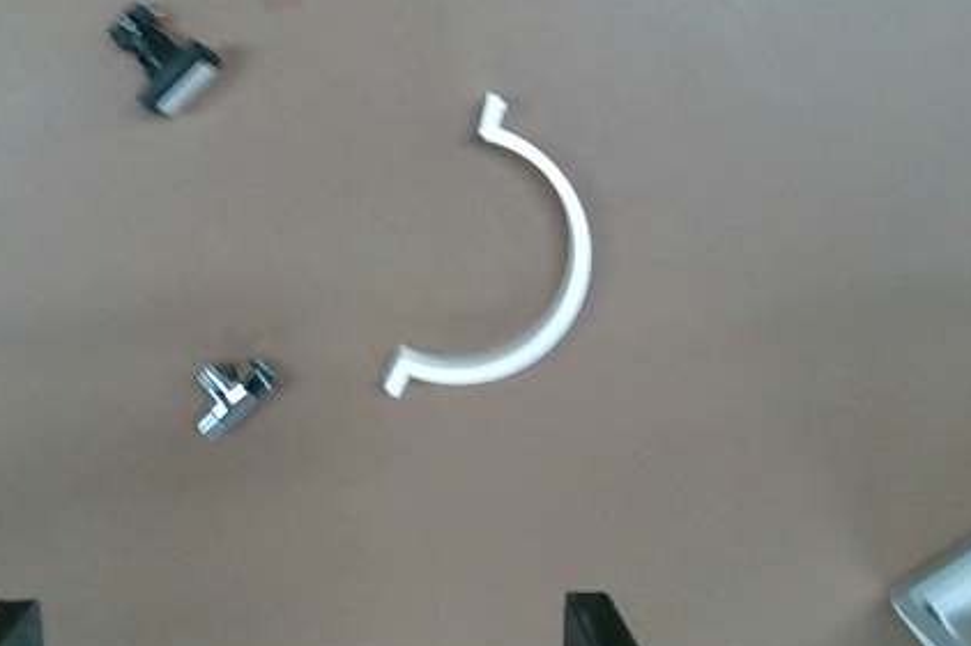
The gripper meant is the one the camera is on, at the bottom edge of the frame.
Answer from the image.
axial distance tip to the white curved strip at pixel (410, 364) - 0.399 meters
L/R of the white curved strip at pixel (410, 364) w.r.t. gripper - right
